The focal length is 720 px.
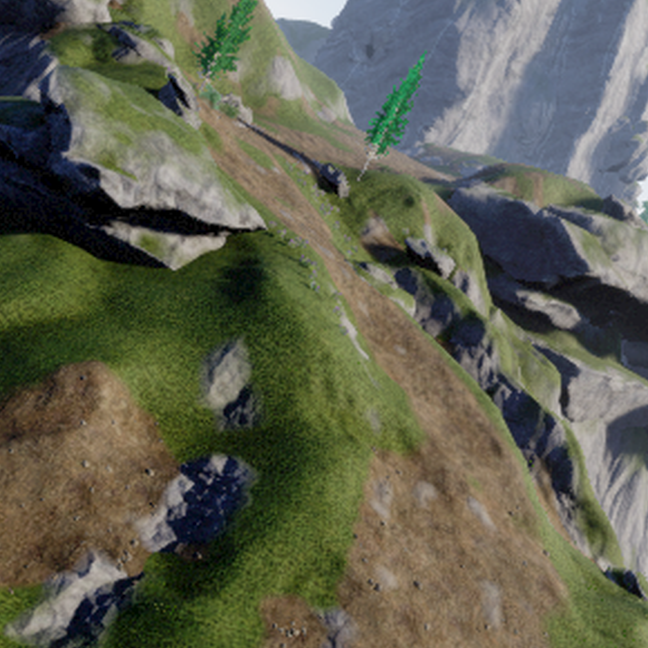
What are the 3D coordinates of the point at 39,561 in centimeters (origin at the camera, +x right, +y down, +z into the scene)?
(-884, 741, 2054)

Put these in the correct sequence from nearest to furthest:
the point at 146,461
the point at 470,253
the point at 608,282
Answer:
the point at 146,461 → the point at 470,253 → the point at 608,282

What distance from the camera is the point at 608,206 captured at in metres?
81.2

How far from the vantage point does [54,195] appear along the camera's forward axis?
34734mm

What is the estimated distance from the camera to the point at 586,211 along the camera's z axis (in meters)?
75.7

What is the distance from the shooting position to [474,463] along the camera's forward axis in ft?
115

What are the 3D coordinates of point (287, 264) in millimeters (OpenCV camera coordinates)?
(-2095, -2923, 38463)

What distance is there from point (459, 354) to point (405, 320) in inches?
331

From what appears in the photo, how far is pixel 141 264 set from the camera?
1404 inches

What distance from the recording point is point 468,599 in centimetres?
2608

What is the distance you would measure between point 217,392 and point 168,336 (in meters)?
3.46

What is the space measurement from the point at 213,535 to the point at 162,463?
13.7 feet

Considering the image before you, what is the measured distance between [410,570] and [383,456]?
22.1ft

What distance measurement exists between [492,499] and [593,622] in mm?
6591

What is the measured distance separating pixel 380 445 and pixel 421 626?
32.5 ft

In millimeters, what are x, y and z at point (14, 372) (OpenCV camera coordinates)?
(-12139, 1899, 26656)

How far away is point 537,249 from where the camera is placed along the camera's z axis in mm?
70073

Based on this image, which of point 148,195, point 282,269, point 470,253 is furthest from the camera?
point 470,253

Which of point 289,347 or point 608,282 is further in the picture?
point 608,282

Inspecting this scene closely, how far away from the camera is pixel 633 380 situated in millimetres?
76893

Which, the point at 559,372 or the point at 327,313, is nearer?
the point at 327,313

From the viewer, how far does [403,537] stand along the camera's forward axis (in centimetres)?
2720

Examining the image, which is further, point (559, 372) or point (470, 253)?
point (559, 372)
